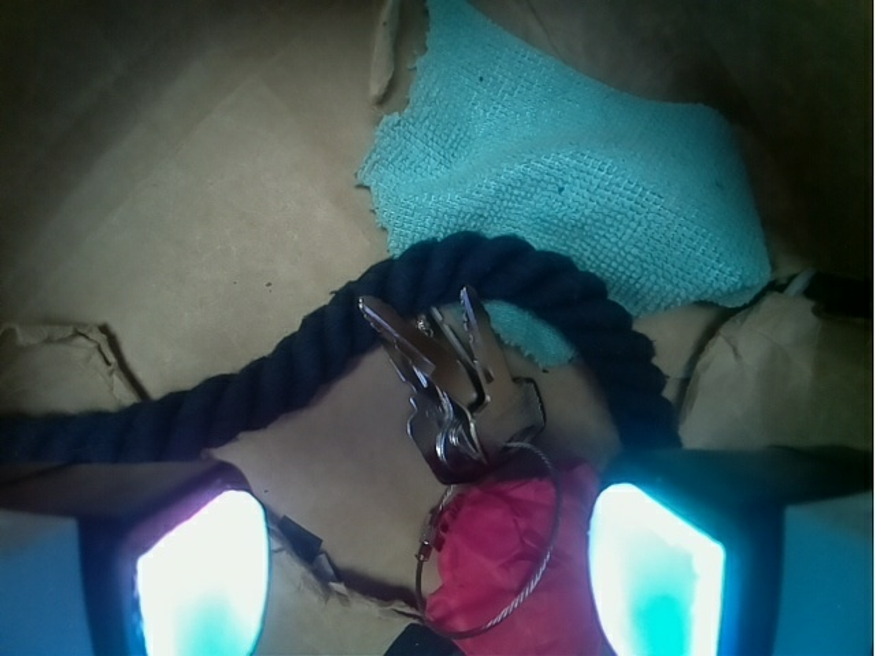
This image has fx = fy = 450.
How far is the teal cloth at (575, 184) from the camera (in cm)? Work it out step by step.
Real span ≈ 10.2 cm
Opposite edges: (396, 113), (770, 262)
Apparent span = √((770 - 396)² + (262 - 113)²) = 403 px
Depth = focal length × real span / apparent span = 450 × 10.2 / 403 = 11.4 cm
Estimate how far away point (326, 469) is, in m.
0.126
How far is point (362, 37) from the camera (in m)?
0.122
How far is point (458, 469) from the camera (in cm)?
12.7
